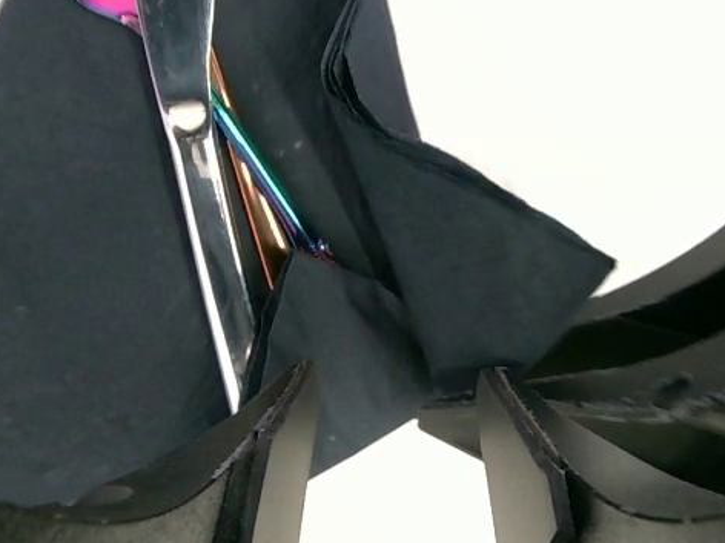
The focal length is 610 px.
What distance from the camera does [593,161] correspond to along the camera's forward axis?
226mm

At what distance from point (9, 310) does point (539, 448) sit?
13.6 centimetres

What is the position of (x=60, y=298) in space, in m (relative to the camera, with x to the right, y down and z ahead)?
(-0.078, 0.007, 0.163)

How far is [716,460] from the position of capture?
0.132 m

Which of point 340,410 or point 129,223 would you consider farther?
point 340,410

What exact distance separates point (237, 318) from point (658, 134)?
180mm

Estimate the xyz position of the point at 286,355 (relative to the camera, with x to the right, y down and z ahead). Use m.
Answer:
(-0.023, 0.025, 0.183)

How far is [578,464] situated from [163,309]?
4.92 inches

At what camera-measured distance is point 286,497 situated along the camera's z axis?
11.3 cm

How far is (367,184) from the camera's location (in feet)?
0.543

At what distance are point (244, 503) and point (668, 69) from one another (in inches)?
9.17

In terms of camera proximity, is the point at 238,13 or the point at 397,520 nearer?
the point at 238,13

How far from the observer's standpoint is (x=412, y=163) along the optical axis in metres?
0.154

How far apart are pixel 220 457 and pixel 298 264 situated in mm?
93

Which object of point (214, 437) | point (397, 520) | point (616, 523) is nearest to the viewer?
point (616, 523)

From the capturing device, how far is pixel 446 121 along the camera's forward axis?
0.656ft

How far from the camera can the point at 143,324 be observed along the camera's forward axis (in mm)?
171

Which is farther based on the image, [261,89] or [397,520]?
[397,520]

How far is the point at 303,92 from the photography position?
0.179 metres

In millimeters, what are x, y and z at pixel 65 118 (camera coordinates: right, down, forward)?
(-74, -38, 158)

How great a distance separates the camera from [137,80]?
0.162 meters

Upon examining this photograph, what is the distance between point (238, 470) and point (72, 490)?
4.20 inches

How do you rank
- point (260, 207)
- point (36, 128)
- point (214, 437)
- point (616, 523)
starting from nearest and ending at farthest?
point (616, 523) → point (214, 437) → point (36, 128) → point (260, 207)
